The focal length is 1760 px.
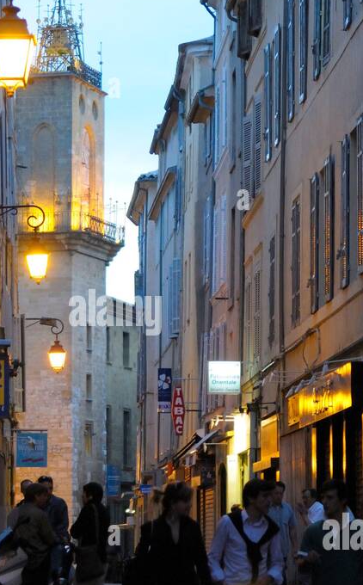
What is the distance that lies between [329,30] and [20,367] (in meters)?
18.5

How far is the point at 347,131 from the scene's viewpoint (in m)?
24.2

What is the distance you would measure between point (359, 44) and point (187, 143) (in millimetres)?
31672

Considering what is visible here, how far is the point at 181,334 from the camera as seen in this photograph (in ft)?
183

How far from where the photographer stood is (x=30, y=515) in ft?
61.0

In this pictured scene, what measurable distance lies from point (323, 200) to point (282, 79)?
18.2ft

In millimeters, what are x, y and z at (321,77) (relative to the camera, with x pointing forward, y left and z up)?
(26881, -2115, 3249)

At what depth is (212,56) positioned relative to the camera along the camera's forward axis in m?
49.2

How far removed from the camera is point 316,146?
27.3m

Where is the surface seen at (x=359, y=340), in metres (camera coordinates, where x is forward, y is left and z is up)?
(22.64, -2.28, -0.61)

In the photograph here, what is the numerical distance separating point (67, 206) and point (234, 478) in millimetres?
33606

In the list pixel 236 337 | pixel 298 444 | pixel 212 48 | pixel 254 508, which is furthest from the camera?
pixel 212 48

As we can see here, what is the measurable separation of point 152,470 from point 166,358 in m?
4.65

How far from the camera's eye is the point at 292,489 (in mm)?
29838

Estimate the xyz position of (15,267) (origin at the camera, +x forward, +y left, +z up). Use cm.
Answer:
(4810, 453, 67)

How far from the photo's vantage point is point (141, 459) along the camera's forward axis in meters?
69.9

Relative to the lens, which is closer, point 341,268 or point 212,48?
point 341,268

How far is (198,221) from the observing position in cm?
5081

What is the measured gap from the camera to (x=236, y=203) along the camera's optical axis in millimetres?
38159

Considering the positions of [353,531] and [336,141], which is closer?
[353,531]

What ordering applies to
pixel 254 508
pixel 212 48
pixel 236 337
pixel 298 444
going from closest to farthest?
1. pixel 254 508
2. pixel 298 444
3. pixel 236 337
4. pixel 212 48

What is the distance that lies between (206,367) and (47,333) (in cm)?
2188
